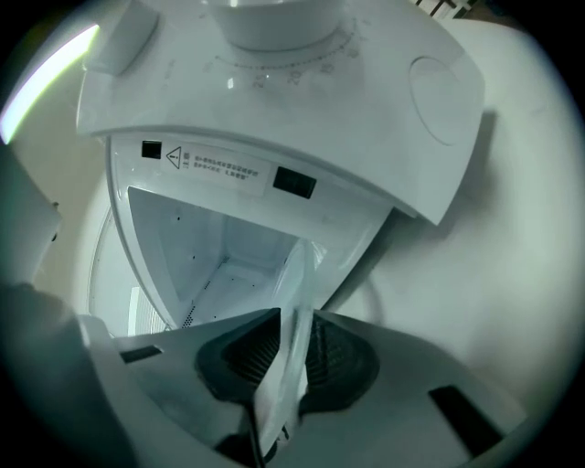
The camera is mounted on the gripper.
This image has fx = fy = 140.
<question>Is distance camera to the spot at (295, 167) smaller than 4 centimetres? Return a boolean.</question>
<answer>false</answer>
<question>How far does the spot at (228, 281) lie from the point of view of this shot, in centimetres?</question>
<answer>36.4 centimetres</answer>
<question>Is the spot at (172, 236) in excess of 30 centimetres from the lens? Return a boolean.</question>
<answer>false</answer>
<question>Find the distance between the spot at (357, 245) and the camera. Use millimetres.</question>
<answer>95 millimetres</answer>
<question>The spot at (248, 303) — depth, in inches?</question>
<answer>13.3 inches</answer>
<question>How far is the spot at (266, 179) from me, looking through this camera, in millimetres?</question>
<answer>76 millimetres</answer>
